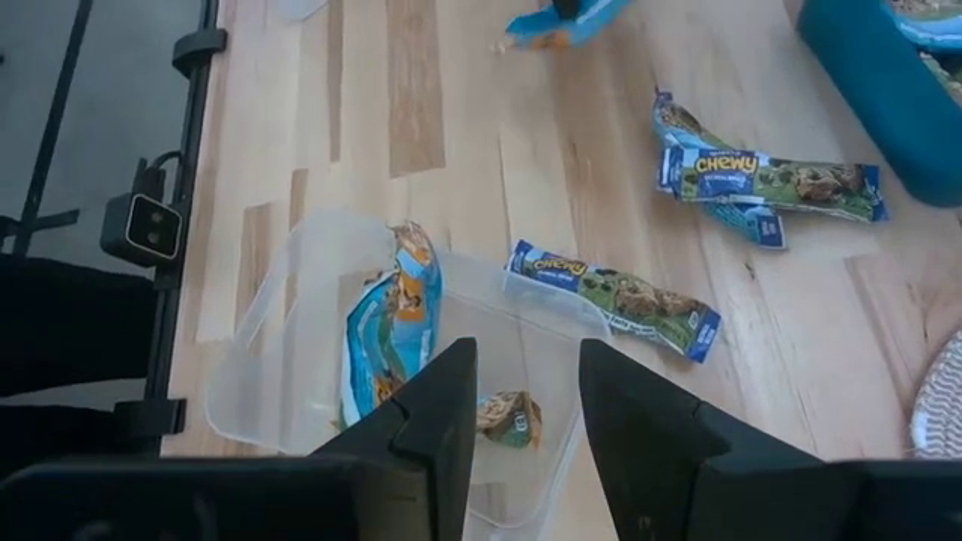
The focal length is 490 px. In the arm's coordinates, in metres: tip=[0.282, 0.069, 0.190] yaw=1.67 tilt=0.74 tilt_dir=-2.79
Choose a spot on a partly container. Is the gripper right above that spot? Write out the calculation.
Partly container: pixel (272, 398)
Going straight down, the gripper lands at: (576, 416)
Offset right in the image ≈ -0.214 m
Offset up in the image ≈ 0.014 m
Image right, in the arm's axes = (cos(yaw), sin(yaw)) = (cos(1.67), sin(1.67)) = (-0.099, 0.995)
Image up, in the arm's axes = (-sin(yaw), cos(yaw)) = (-0.995, -0.099)
Move = offset right · image right + offset up · image up = -0.214 · (-0.099, 0.995) + 0.014 · (-0.995, -0.099) = (0.007, -0.214) m
Goal = tip + move = (0.282, 0.069) + (0.007, -0.214) = (0.289, -0.145) m
Length of the move = √(0.007² + (-0.214)²) = 0.214 m
Lined up (within 0.02 m)? 0.214 ≥ 0.02, so no
